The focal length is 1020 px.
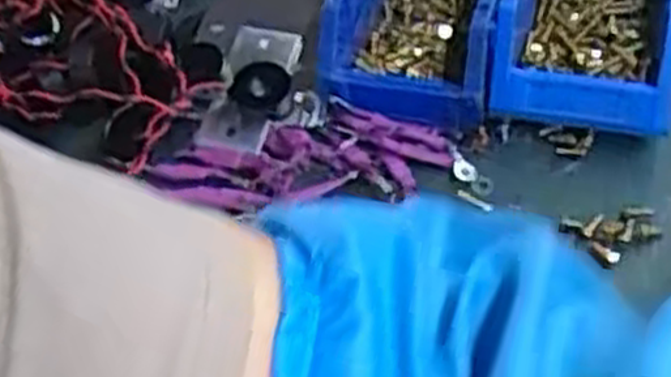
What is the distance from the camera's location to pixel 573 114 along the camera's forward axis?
22.94 inches

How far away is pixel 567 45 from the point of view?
629mm

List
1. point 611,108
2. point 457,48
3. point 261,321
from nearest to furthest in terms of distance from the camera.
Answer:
1. point 261,321
2. point 611,108
3. point 457,48

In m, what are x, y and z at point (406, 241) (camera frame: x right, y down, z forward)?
(0.020, 0.015, 0.290)

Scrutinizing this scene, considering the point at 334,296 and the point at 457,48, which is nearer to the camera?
the point at 334,296

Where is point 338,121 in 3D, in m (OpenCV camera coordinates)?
(0.002, -0.040, 0.617)

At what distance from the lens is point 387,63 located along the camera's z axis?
64.5 cm

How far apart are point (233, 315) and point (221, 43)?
1.336ft

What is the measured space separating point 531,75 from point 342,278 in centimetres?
34.0

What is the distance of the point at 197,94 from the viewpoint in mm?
610

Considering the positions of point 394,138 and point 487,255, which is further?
point 394,138

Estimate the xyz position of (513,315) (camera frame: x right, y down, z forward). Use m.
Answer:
(0.047, 0.034, 0.268)

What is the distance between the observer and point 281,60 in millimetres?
635

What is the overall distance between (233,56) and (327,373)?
40.0 cm

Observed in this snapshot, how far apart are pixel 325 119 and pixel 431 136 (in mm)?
66

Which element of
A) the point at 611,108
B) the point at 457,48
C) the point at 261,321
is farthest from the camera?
the point at 457,48

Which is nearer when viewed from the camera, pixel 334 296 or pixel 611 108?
pixel 334 296

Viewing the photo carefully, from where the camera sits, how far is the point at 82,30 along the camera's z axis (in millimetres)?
647

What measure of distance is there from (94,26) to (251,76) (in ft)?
0.345

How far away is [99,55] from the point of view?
0.641 metres

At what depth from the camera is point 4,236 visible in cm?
23.7

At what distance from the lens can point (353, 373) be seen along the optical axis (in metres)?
0.262
